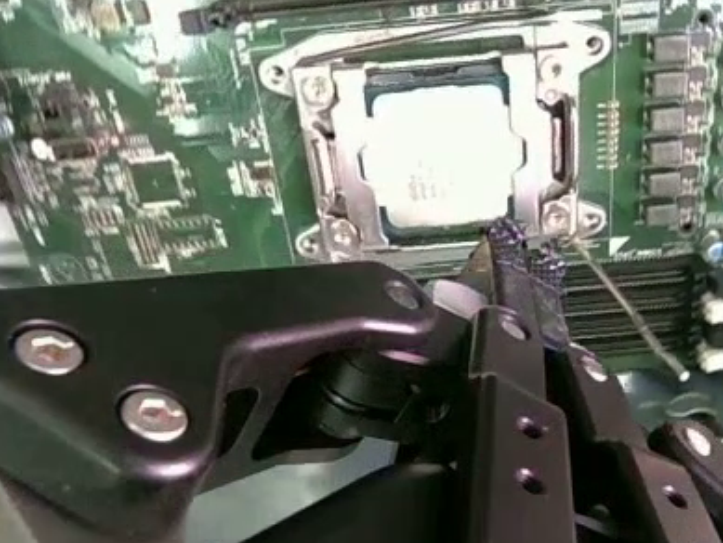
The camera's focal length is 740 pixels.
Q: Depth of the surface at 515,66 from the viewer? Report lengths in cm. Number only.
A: 21.2
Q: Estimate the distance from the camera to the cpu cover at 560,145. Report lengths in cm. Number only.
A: 22.5
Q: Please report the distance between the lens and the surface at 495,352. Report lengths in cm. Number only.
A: 10.7
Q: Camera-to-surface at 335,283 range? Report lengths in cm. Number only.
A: 10.7
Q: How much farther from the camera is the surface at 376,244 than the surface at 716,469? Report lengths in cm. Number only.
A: 14.0
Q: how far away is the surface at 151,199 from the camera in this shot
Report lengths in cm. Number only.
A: 25.0
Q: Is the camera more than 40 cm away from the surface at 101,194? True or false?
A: false
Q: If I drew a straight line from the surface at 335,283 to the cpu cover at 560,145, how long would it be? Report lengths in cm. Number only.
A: 14.0
